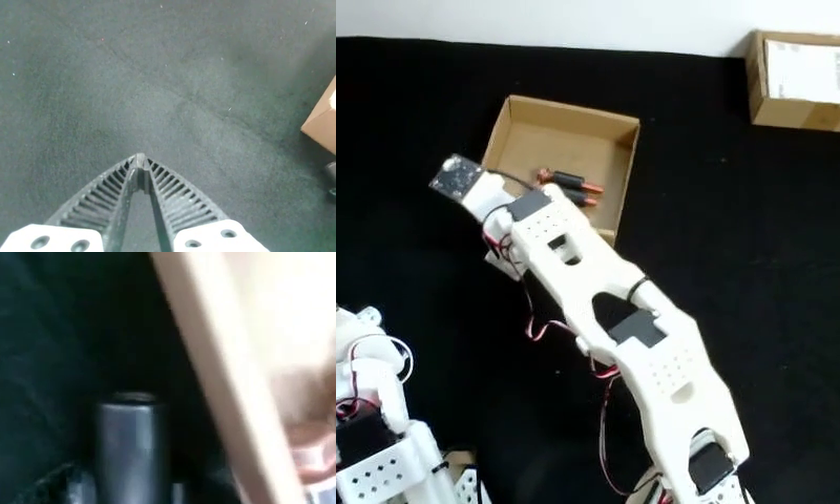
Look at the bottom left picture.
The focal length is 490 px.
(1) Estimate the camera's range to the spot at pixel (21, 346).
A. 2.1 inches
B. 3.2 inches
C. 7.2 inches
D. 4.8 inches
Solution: D.
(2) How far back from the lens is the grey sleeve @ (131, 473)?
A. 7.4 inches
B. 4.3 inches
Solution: B.
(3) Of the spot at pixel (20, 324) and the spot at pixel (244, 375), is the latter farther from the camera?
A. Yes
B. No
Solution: B.
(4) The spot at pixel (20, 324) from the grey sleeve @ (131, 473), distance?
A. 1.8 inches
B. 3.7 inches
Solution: A.
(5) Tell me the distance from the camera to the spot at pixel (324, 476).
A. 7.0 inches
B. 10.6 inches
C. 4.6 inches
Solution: C.
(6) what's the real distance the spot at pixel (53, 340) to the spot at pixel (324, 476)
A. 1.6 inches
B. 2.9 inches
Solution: B.
